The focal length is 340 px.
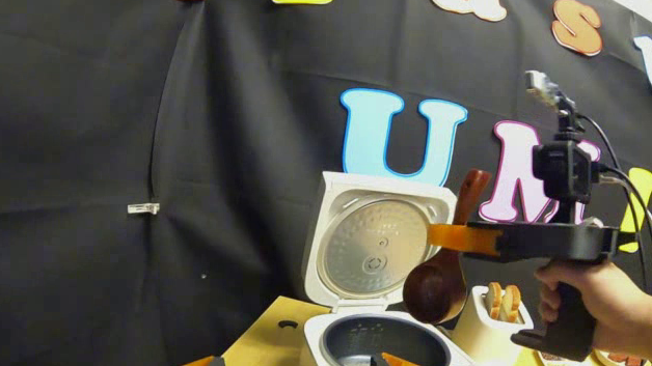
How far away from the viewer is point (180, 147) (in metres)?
0.873

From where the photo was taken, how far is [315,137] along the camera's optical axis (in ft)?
2.810

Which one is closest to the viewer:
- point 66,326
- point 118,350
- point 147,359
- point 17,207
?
point 17,207

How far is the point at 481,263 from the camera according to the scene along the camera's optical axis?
0.815m

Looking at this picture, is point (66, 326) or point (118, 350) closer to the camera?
point (66, 326)

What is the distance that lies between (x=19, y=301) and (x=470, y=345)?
958 millimetres

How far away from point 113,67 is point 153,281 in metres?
0.710

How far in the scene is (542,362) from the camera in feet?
1.806

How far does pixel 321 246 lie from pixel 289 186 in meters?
0.395

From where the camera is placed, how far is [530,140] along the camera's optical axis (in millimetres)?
783

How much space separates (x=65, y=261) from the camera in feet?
1.886

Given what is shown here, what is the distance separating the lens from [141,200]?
2.688ft

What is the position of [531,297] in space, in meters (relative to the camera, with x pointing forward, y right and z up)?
(0.798, 0.623, -0.363)

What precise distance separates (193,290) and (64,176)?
551 millimetres

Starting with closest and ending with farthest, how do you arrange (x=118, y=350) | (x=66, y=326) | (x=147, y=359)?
(x=66, y=326) < (x=118, y=350) < (x=147, y=359)

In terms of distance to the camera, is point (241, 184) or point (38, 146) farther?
point (241, 184)

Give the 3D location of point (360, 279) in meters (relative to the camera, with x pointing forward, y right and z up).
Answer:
(0.541, 0.062, -0.185)

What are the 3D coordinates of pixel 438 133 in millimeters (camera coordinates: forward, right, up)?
(820, 293, 150)

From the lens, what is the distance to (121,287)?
0.755 metres

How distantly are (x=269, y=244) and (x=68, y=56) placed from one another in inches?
29.59

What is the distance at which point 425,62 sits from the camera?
32.02 inches

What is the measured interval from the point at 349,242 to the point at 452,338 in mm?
464

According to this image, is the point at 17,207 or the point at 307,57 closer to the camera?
the point at 17,207
